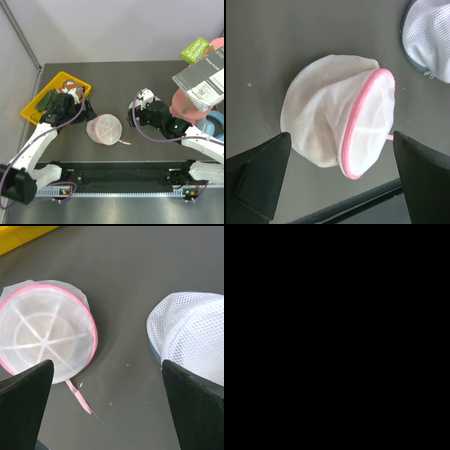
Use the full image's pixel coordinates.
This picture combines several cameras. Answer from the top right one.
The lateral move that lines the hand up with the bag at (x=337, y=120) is 0.004 m to the left.
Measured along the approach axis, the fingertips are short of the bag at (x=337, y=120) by 0.046 m.
